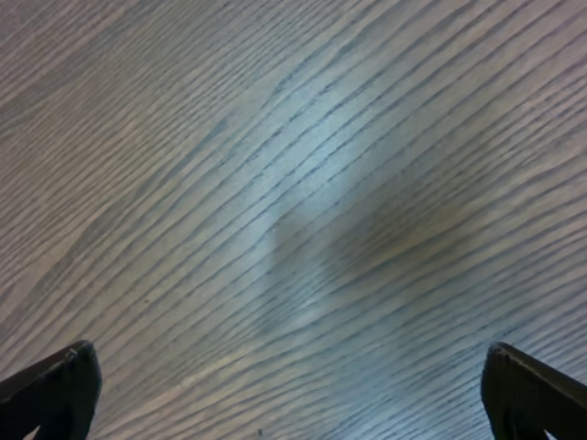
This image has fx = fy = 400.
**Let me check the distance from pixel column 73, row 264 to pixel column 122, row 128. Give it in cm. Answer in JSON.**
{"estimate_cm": 9.6}

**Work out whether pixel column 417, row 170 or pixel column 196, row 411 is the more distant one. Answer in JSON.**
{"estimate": "pixel column 196, row 411"}

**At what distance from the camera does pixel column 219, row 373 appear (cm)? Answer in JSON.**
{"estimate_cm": 25.1}

